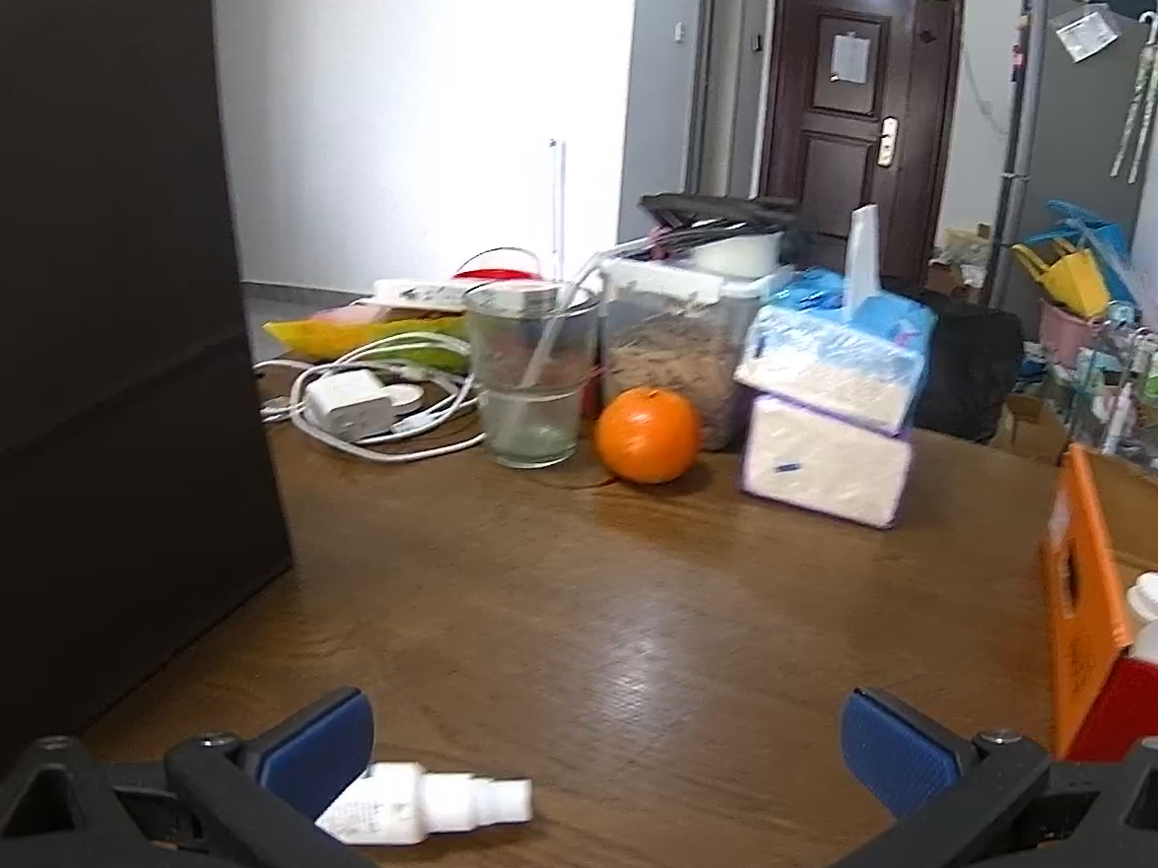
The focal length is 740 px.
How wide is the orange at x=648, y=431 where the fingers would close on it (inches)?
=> 2.5 inches
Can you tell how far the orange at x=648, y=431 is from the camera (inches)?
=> 17.3 inches
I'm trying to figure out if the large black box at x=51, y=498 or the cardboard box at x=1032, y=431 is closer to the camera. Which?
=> the large black box
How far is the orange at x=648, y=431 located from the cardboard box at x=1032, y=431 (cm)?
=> 200.0 centimeters
